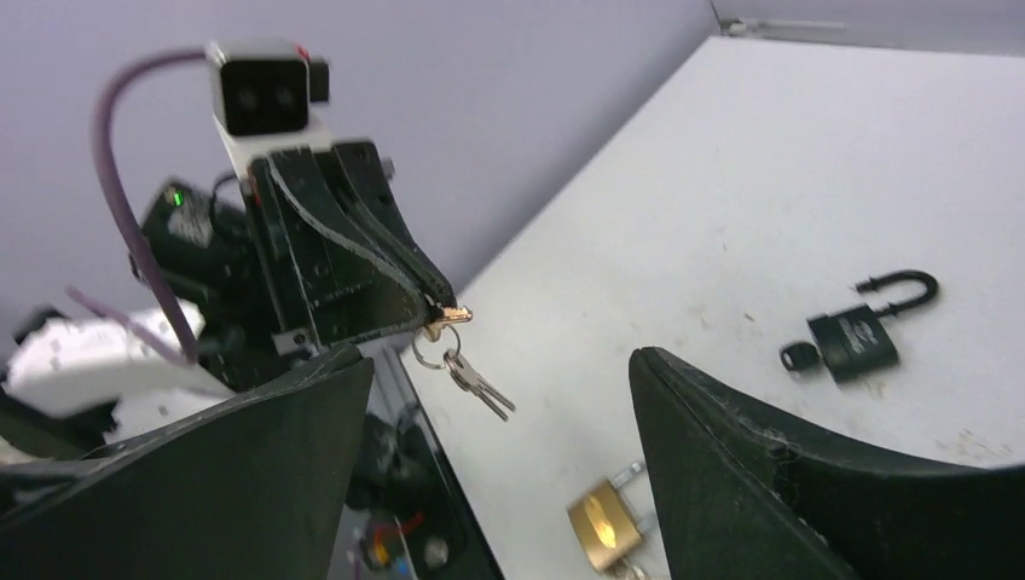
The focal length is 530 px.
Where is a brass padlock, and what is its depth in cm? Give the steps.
Position in the image: (609, 532)
Edge pixels: (596, 485), (640, 544)
Apparent span = √((640 − 596)² + (544 − 485)²) = 74 px
Real span ≈ 6.4 cm
Depth = focal length × real span / apparent span = 530 × 6.4 / 74 = 45.8 cm
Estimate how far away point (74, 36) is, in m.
0.536
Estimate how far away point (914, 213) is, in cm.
46.8
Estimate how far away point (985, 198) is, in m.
0.439
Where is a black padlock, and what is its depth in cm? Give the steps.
Position in the image: (852, 338)
Edge pixels: (850, 310), (891, 366)
Apparent span = √((891 − 850)² + (366 − 310)²) = 69 px
Real span ≈ 5.1 cm
Depth = focal length × real span / apparent span = 530 × 5.1 / 69 = 39.2 cm
